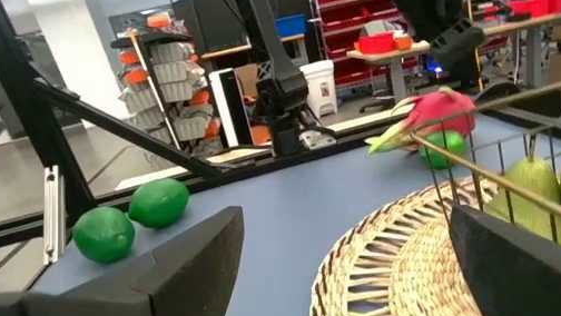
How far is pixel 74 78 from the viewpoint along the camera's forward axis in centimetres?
483.7

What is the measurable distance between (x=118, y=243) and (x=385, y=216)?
320mm

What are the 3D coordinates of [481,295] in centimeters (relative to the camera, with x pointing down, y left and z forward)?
(3.4, -5.0, 8.5)

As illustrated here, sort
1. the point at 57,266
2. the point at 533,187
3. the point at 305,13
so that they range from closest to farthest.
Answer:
the point at 533,187 → the point at 57,266 → the point at 305,13

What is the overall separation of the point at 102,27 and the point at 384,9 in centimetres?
353.8

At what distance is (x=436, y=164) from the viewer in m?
0.477

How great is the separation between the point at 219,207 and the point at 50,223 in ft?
0.791

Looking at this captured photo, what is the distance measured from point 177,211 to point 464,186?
0.380m

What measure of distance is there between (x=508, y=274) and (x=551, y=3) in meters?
3.150

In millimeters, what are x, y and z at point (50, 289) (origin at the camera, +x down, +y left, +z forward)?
(156, 270, 447)

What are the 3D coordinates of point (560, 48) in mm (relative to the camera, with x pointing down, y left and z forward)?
(-981, -2498, 2980)

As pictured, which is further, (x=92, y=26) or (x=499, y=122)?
(x=92, y=26)

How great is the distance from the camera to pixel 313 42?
13.200 ft

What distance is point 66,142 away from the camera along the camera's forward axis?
59.5cm

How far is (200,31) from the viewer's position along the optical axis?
12.573 ft

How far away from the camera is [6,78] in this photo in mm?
537

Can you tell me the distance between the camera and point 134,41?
2315mm

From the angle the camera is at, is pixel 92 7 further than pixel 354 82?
Yes

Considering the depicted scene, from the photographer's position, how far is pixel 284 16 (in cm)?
389.9

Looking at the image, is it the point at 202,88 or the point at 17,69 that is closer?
the point at 17,69

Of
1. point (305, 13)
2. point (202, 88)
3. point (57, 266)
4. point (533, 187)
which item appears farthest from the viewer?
point (305, 13)

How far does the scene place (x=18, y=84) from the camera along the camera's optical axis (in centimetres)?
54.3

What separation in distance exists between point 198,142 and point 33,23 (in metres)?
3.302
